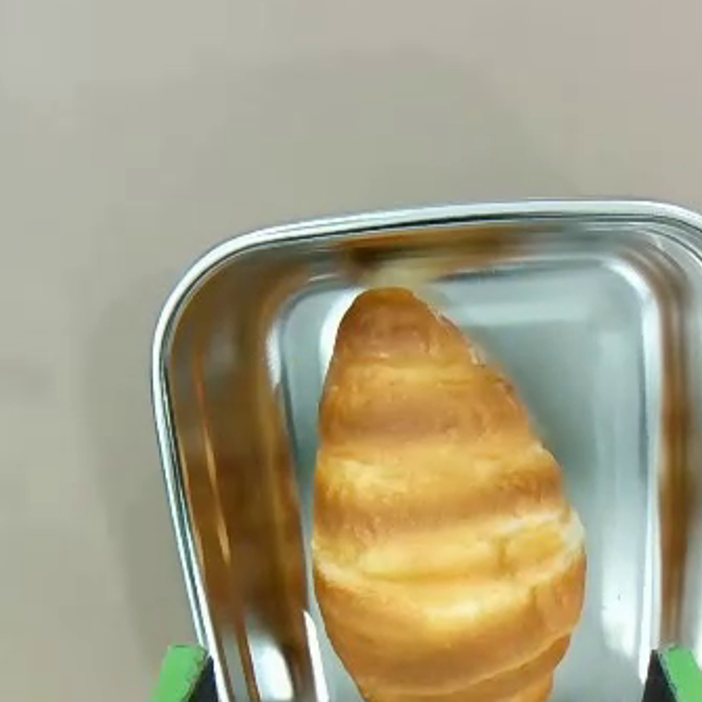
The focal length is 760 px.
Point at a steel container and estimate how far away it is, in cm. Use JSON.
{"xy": [187, 353], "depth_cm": 15.5}
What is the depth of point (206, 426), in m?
0.168
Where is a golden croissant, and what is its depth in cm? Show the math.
Pixel: (443, 541)
Opposite edges: (311, 541), (585, 554)
Size in pixels = sqrt((585 - 311)^2 + (554 - 541)^2) = 274 px
Physical size: about 6.6 cm
Distance = focal length * physical size / size in pixels = 760 * 6.6 / 274 = 18.3 cm
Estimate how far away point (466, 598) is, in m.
0.167
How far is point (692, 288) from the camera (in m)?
0.165
